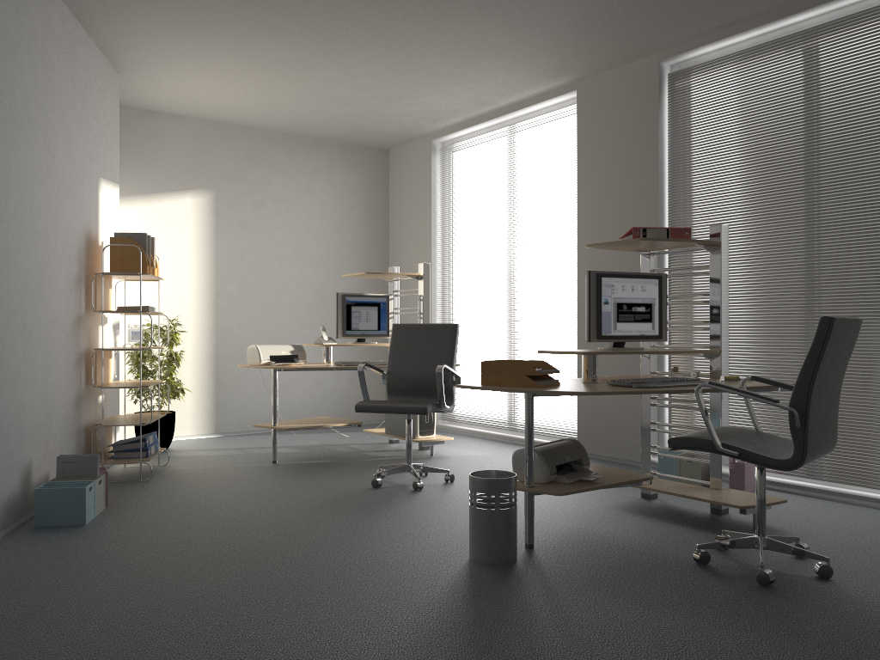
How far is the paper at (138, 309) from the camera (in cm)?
541.6
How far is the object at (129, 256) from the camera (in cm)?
525.6
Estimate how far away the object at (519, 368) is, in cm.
365.7
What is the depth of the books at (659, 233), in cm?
419.9
